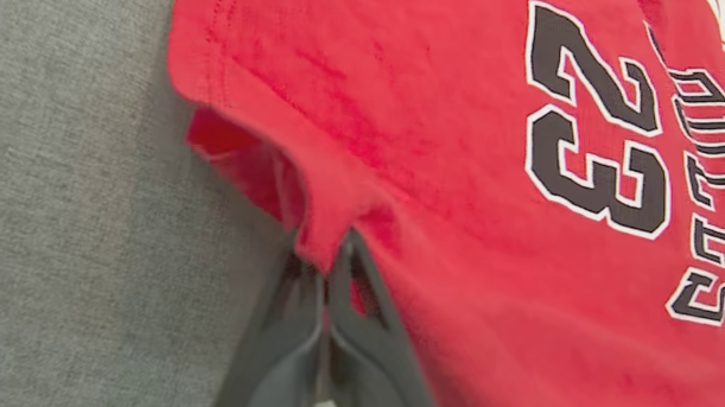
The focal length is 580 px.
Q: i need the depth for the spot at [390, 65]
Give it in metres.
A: I'd estimate 0.198 metres.
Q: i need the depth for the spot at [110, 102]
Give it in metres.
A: I'd estimate 0.147 metres.
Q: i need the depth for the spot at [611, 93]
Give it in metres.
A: I'd estimate 0.267 metres.
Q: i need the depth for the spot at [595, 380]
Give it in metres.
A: I'd estimate 0.216 metres.
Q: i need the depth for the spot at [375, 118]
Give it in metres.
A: I'd estimate 0.188 metres.
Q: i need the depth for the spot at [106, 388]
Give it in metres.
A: I'd estimate 0.141 metres.
